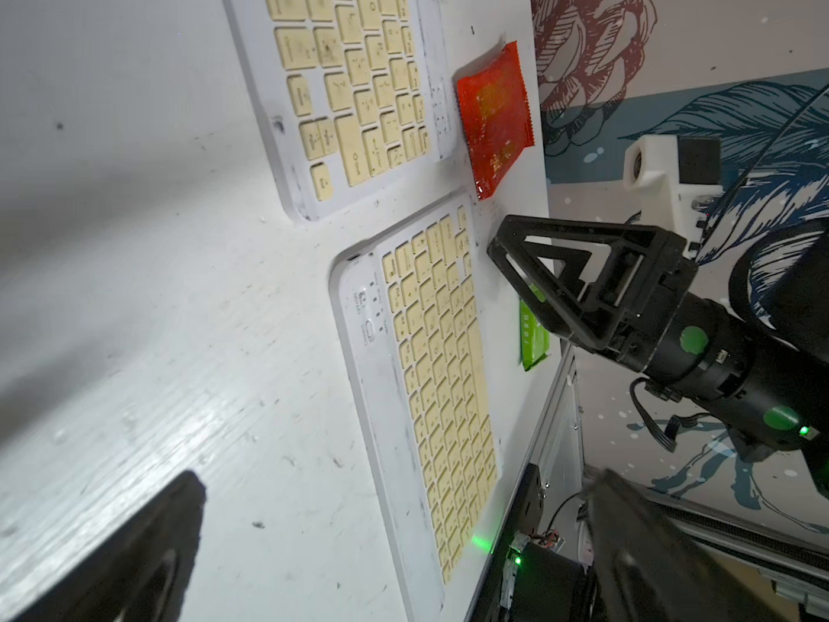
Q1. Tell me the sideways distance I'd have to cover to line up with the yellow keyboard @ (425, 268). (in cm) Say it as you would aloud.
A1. right by two centimetres

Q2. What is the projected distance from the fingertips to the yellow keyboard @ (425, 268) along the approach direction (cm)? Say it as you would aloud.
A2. sixteen centimetres

